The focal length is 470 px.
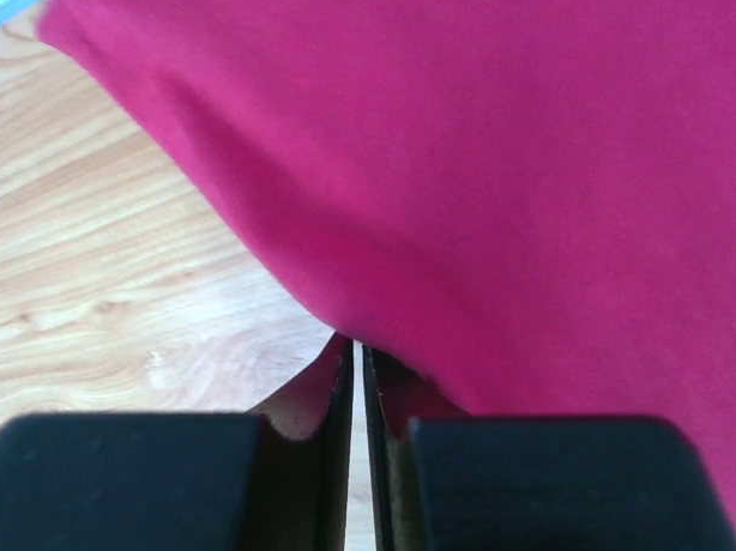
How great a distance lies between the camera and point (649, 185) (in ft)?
0.387

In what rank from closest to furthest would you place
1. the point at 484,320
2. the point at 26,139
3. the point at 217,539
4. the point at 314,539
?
the point at 217,539 → the point at 314,539 → the point at 484,320 → the point at 26,139

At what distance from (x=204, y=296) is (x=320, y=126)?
7.5cm

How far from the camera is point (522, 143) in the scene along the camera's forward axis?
0.121 meters

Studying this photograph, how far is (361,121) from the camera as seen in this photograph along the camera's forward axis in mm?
128

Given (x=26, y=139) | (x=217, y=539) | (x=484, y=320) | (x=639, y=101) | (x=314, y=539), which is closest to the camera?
(x=217, y=539)

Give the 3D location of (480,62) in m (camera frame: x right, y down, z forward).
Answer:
(0.028, -0.054, 0.117)

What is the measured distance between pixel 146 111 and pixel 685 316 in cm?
16.8

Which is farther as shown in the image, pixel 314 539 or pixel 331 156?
pixel 331 156

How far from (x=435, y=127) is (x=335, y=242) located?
4.3 cm

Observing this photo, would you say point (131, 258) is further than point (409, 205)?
Yes

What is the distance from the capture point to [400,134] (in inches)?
4.98

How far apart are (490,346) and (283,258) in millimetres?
68

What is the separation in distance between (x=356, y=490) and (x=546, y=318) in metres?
0.098

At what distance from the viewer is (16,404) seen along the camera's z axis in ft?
0.684

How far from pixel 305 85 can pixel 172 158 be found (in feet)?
0.173

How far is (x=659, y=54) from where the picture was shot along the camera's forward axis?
10.8 centimetres

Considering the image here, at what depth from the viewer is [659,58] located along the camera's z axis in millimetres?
108

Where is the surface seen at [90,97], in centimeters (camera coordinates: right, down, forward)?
(-9.2, -5.9, 15.0)

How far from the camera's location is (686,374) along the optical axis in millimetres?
128

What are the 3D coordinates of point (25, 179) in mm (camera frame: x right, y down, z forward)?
(-126, -36, 167)

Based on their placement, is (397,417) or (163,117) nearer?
(397,417)

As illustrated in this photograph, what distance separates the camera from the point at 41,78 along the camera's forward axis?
0.153 meters
